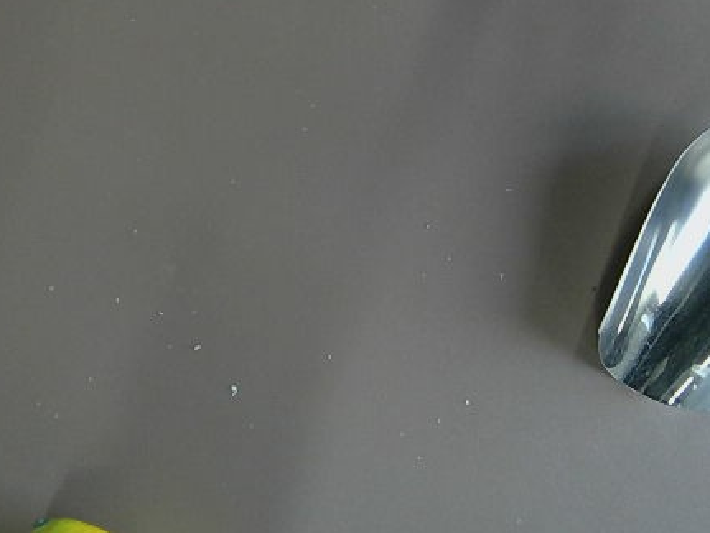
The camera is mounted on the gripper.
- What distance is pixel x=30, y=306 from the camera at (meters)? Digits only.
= 0.383
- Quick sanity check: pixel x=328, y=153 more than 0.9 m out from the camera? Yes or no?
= no
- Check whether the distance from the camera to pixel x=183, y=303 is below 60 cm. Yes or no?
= yes
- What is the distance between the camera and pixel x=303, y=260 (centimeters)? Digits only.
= 37.8
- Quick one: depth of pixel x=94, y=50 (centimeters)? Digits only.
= 38.0
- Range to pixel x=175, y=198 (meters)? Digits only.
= 0.380
